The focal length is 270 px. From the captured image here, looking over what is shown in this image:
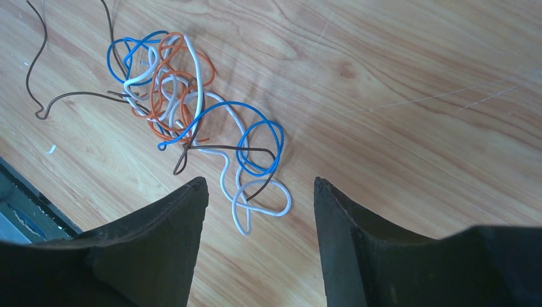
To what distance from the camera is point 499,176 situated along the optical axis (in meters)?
0.137

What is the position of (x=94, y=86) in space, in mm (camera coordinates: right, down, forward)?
(-169, -63, 263)

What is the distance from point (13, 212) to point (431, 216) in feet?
2.106

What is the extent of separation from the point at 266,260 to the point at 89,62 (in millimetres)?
243

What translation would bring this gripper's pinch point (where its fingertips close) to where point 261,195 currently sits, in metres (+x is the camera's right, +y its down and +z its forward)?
(0.000, 0.016, 0.065)

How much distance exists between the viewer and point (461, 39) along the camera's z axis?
125mm

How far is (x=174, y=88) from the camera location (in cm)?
19.7

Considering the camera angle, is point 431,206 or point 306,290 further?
point 306,290

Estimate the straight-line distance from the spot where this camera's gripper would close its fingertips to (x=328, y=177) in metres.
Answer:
0.056

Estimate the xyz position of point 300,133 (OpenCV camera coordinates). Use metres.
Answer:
(0.021, -0.012, 0.180)

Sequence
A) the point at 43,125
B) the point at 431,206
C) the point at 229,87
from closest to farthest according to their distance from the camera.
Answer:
1. the point at 431,206
2. the point at 229,87
3. the point at 43,125

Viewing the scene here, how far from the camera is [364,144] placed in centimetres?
16.3

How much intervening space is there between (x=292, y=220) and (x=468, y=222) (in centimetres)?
11.0

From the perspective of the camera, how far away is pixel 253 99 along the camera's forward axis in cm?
18.7

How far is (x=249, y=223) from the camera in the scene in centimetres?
21.8

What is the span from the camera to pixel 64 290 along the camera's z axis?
0.052m

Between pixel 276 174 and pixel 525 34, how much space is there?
0.488 ft

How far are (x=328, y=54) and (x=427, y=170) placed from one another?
0.279ft

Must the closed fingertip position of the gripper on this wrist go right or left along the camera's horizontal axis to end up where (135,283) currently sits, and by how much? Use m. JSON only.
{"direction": "left", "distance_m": 0.029}

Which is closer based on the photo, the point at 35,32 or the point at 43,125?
the point at 35,32

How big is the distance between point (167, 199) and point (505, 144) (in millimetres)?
158

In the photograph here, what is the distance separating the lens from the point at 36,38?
27.9 cm

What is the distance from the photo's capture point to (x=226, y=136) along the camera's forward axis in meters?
0.209

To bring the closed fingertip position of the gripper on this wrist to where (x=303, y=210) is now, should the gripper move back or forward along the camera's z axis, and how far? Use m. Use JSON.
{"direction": "forward", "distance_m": 0.052}

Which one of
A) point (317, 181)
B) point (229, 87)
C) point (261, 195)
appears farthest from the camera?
point (261, 195)

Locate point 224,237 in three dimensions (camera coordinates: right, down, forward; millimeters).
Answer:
(-40, 79, 254)
